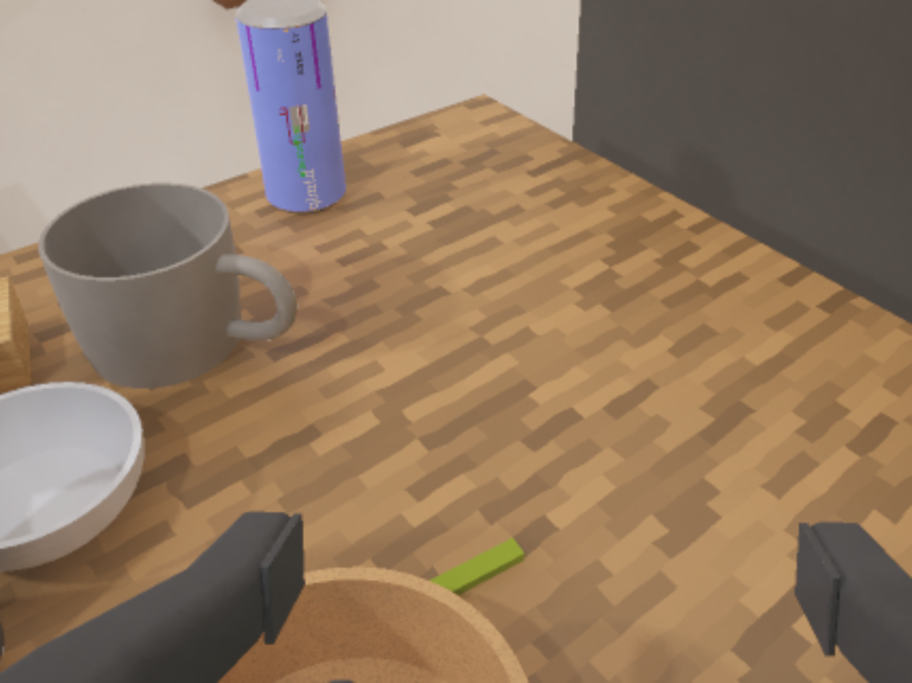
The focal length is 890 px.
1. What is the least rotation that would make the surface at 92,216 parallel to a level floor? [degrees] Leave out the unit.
89
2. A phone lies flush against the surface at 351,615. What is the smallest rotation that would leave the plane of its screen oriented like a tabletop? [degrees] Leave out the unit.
89
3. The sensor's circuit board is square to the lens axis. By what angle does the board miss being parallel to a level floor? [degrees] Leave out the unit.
49
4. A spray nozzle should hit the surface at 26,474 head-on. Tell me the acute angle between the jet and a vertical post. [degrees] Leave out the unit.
0
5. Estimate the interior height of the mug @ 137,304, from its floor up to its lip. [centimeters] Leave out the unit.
6.5
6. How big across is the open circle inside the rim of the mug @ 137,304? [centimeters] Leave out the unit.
8.4
